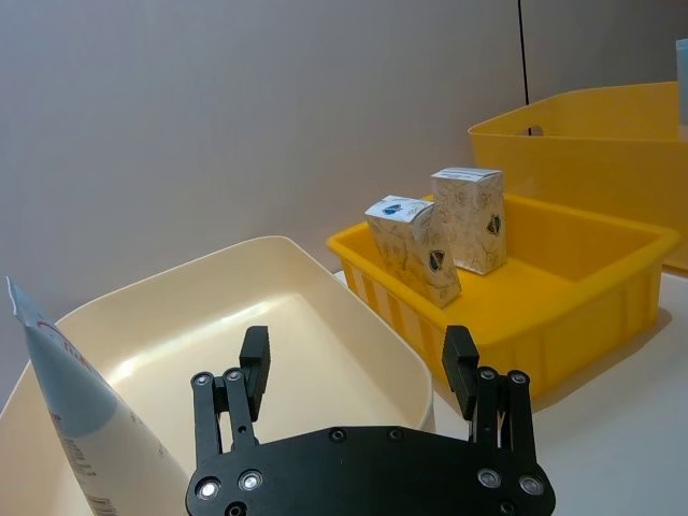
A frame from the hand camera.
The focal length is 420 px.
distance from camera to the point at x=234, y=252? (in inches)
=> 18.3 inches
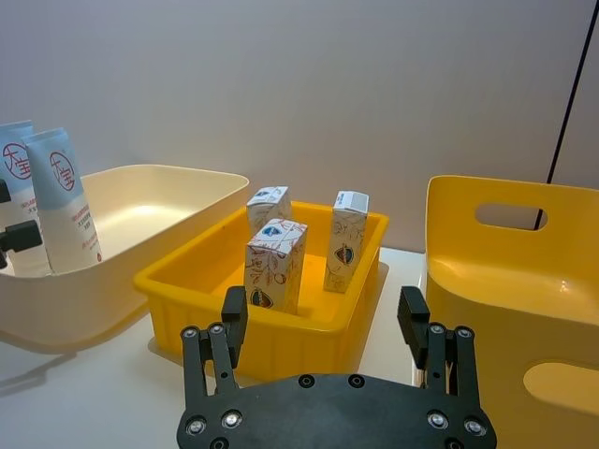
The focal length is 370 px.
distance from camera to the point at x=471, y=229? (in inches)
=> 18.2 inches
